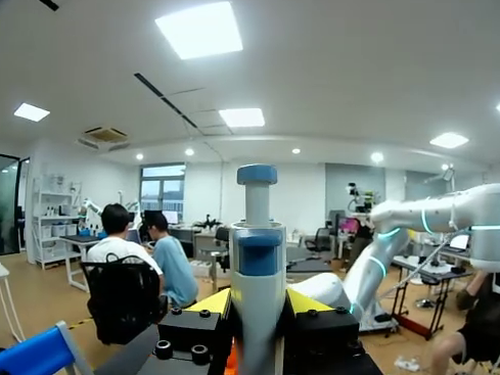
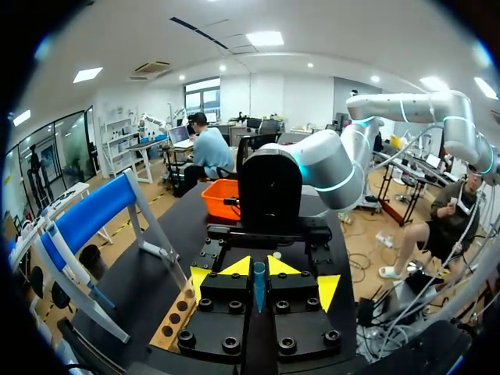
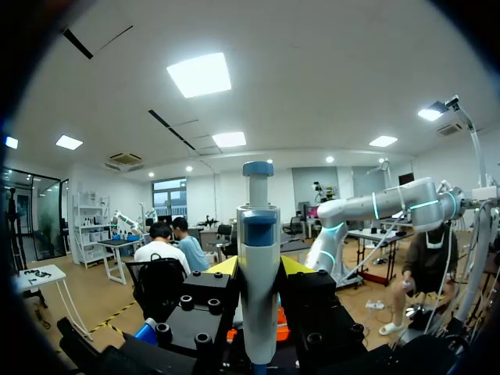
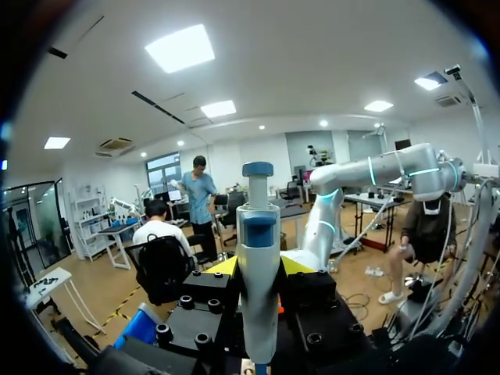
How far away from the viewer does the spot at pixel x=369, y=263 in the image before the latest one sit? Approximately 2.53 m
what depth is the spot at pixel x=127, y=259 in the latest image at Approximately 2.11 m
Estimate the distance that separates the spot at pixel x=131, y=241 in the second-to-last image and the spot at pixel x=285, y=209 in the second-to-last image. Approximately 4.39 m
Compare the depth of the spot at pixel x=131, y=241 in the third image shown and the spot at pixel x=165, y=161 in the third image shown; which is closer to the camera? The spot at pixel x=131, y=241 in the third image shown
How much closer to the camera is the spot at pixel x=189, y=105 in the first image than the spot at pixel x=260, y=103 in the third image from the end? 1.76 m
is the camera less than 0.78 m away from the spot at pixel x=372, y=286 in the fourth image No
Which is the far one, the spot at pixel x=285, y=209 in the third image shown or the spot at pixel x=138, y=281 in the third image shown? The spot at pixel x=285, y=209 in the third image shown
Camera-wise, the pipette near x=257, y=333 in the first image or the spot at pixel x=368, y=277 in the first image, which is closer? The pipette near x=257, y=333 in the first image
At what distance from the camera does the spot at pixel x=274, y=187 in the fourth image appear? Approximately 4.21 m
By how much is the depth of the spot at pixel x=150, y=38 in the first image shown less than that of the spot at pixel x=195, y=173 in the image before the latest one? 3.70 m
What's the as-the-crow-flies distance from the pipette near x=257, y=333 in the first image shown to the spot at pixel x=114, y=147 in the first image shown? Approximately 5.12 m
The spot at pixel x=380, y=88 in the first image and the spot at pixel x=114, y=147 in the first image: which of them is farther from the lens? The spot at pixel x=114, y=147 in the first image
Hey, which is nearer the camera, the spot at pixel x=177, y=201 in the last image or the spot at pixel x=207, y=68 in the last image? The spot at pixel x=207, y=68 in the last image
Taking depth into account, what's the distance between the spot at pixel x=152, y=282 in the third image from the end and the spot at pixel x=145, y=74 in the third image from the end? Approximately 4.80 m
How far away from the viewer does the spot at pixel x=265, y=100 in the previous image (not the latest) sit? Approximately 1.98 m
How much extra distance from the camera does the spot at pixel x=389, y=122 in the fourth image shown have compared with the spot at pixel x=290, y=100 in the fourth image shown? Approximately 0.89 m
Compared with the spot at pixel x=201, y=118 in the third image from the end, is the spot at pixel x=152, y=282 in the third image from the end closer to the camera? Yes
